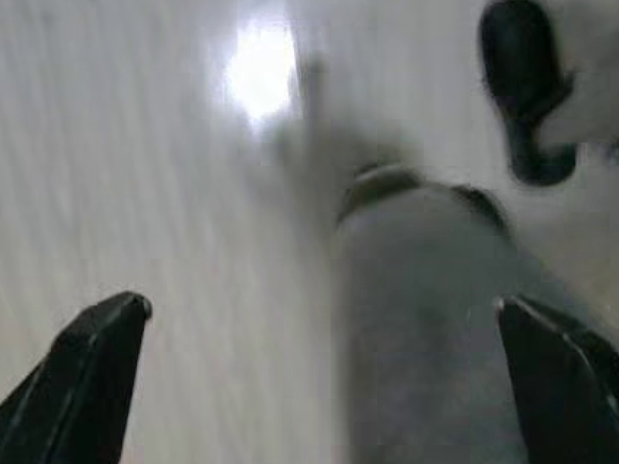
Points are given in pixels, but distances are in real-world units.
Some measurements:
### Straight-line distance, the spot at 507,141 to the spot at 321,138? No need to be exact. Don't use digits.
Eighteen centimetres

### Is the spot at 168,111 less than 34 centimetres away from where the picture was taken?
No

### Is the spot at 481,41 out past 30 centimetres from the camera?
Yes

